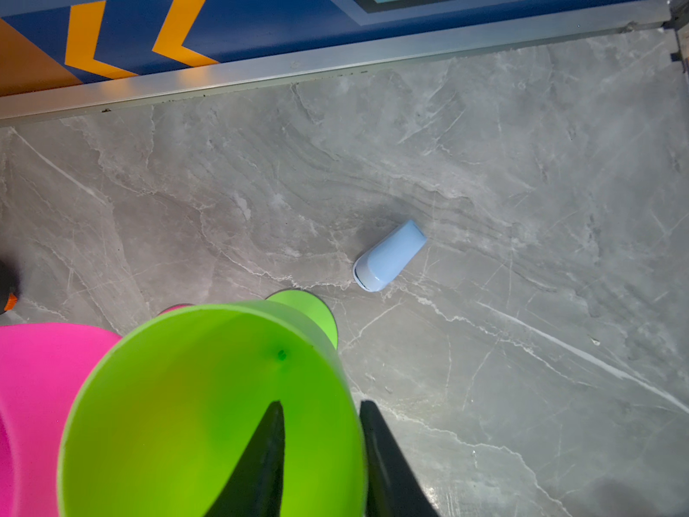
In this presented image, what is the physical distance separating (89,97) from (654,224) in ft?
1.67

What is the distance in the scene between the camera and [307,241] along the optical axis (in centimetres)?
24.6

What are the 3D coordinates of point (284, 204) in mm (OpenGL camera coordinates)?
(-53, 44, -247)

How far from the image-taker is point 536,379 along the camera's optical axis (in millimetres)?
246

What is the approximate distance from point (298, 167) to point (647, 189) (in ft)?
0.96

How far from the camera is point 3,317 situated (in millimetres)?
232

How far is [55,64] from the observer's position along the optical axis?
0.797ft

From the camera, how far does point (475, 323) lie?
24.7 centimetres

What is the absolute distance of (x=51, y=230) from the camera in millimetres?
238

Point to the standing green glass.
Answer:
[186, 379]

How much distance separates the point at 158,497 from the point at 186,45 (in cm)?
30.9

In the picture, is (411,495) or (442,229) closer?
(411,495)

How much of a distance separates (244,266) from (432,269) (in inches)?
6.25

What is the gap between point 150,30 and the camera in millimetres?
230

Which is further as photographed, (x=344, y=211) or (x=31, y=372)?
(x=344, y=211)

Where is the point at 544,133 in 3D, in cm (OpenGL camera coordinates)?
(17.0, 10.0, -25.9)

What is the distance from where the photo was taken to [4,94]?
0.26 meters

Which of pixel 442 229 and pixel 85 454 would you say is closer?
pixel 85 454
